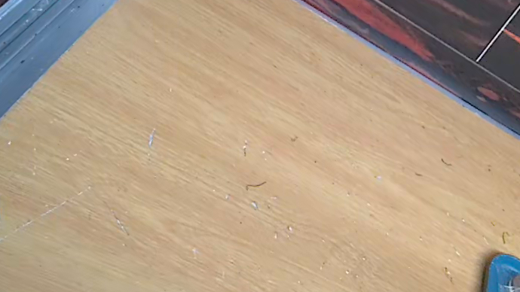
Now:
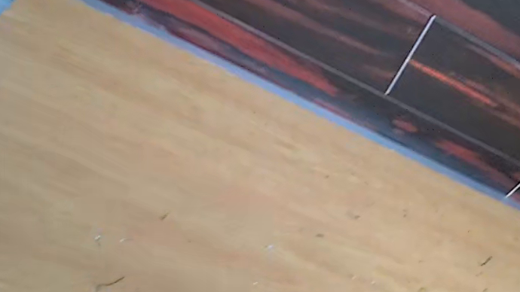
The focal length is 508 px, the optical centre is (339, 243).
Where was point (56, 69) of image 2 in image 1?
[202, 8]
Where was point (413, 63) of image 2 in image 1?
[507, 33]
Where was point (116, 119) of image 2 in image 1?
[251, 55]
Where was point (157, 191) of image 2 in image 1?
[287, 118]
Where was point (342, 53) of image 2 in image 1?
[446, 17]
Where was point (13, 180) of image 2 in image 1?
[176, 93]
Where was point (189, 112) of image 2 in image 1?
[308, 58]
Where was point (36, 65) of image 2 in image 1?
[186, 3]
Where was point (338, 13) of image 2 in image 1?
out of view
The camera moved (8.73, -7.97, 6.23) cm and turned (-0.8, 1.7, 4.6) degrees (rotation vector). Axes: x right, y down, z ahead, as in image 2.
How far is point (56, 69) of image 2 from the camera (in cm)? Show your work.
In image 1: (202, 8)
Lens distortion: small, but non-square pixels can throw off triangulation
Estimated depth: about 49.0 cm
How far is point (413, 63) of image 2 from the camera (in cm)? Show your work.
In image 1: (507, 33)
Lens distortion: small, but non-square pixels can throw off triangulation
Estimated depth: about 55.5 cm
